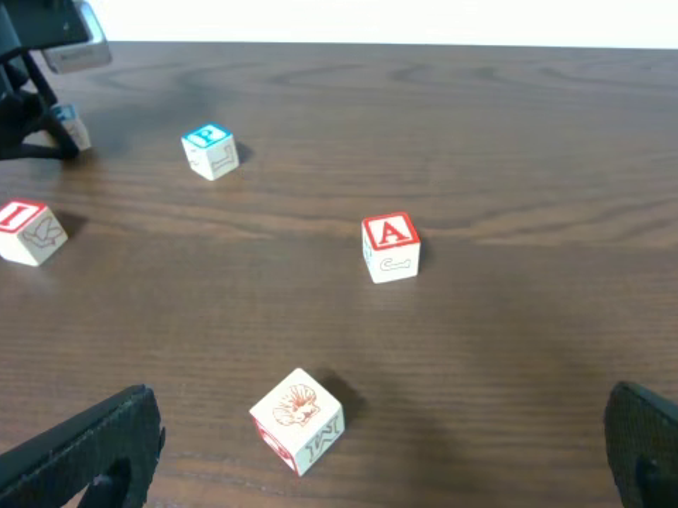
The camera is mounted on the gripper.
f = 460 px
1. How much lateral travel brings the tool tip in line with the cube @ (390, 242)? Reply in plain English.
It comes to 0.3 in right.
2. In a straight line, how far is the block @ (300, 422) from the fingertips? Reply in plain English.
Approximately 4.6 in.
3. gripper pushed 5 in where it points... still short of the cube @ (390, 242)? Return a boolean.
true
